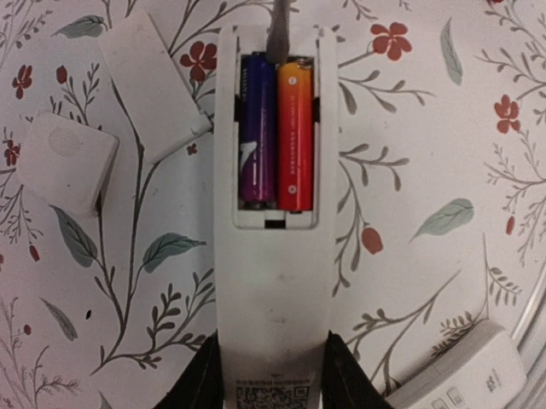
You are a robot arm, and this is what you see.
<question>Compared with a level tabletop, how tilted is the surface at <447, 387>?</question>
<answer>5°.</answer>
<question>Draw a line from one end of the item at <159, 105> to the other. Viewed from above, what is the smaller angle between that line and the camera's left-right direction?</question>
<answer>59°.</answer>
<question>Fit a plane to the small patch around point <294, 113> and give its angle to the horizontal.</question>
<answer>3°.</answer>
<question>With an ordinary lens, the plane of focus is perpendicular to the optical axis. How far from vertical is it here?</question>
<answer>85°.</answer>
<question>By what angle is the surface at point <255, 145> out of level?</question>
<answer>3°.</answer>
